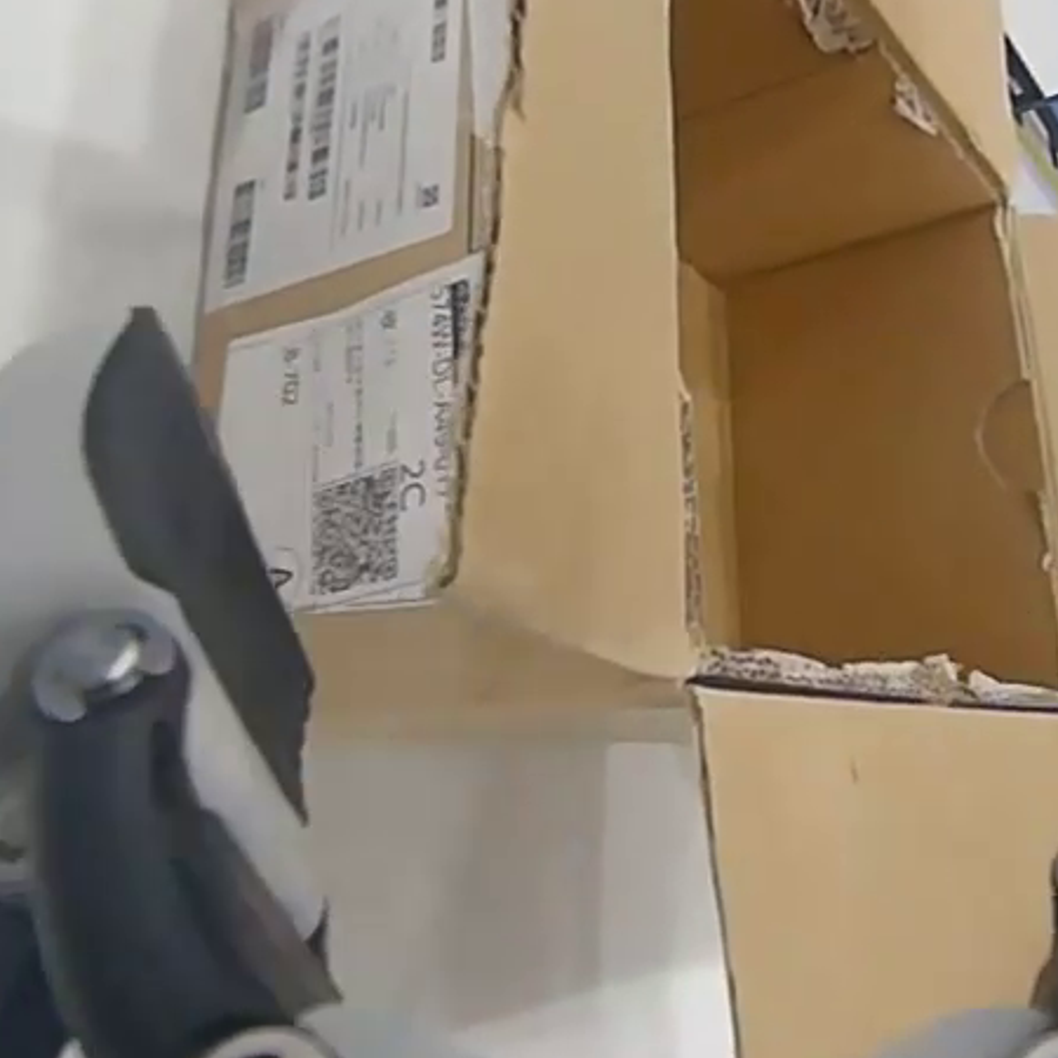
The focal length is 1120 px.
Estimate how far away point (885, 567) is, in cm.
52.2
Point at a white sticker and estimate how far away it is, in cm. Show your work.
Pixel: (342, 417)
Opposite edges: (318, 610), (351, 311)
Span in pixels = √((351 - 318)² + (610 - 311)²) = 301 px
Real span ≈ 7.3 cm
Distance = focal length × real span / span in pixels = 1120 × 7.3 / 301 = 27.2 cm
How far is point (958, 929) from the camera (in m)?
0.27
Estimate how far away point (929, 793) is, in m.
0.28
